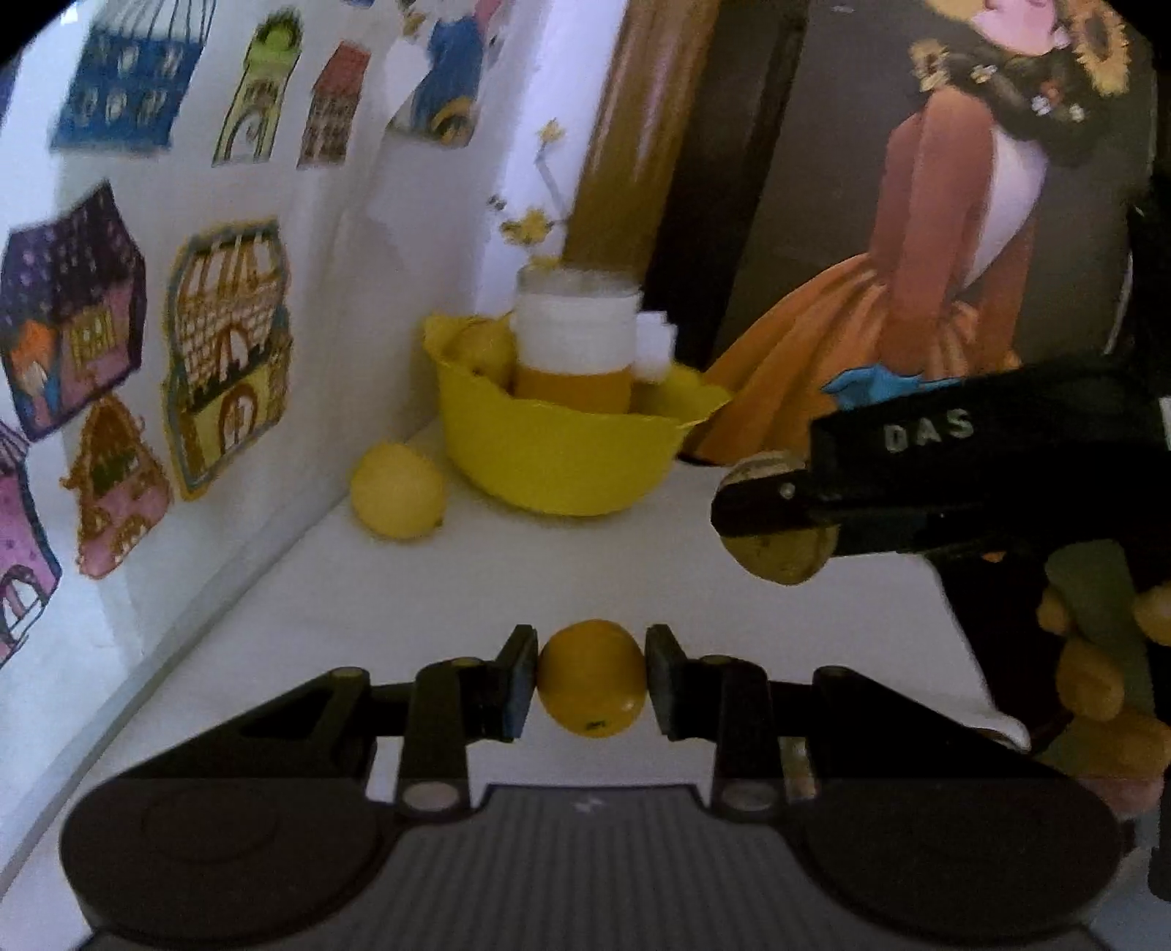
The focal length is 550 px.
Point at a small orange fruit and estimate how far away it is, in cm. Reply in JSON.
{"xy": [593, 677], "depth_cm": 14.9}
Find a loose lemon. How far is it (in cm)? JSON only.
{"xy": [397, 492], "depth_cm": 29.8}
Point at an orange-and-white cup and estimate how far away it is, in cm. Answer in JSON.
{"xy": [575, 344], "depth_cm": 33.0}
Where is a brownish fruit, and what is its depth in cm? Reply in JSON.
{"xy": [787, 553], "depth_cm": 14.1}
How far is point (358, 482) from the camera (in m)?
0.298
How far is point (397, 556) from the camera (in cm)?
30.7
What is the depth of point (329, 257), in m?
0.231
